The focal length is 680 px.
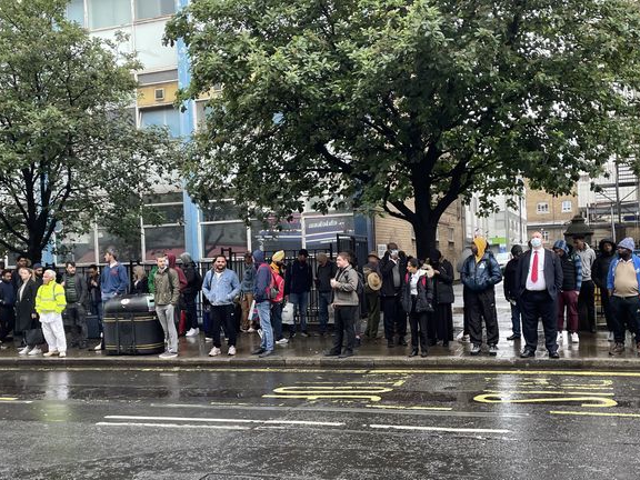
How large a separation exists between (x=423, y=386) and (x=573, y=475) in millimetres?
3700

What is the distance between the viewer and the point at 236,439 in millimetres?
6298

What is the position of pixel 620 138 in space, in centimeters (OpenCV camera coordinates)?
(491, -166, 1109)

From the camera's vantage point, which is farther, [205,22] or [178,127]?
[178,127]

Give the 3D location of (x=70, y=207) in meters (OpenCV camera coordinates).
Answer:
(-5.71, -0.75, 15.41)

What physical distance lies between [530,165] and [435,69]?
220 centimetres

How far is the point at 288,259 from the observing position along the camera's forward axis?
14.6 metres

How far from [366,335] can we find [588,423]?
704 centimetres

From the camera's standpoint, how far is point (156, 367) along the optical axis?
11.5m

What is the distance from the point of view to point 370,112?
37.0 ft

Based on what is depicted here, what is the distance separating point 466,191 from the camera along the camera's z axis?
14.7 meters

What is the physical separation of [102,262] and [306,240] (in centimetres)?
661

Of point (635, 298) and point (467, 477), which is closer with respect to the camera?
point (467, 477)

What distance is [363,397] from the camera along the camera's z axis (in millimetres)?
8059

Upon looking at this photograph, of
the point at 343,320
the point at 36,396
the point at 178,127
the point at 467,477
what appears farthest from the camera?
the point at 178,127

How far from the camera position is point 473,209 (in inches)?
1898

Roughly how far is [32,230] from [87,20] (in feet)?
30.1

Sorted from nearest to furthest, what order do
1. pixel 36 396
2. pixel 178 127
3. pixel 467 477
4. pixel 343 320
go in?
pixel 467 477
pixel 36 396
pixel 343 320
pixel 178 127

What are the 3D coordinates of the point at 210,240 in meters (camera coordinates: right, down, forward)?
(-3.32, 0.02, 20.47)

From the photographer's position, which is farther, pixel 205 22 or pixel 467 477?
pixel 205 22

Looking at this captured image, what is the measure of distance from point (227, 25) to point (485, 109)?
193 inches

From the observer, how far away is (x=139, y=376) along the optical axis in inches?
419

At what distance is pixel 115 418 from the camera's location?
7.44 metres
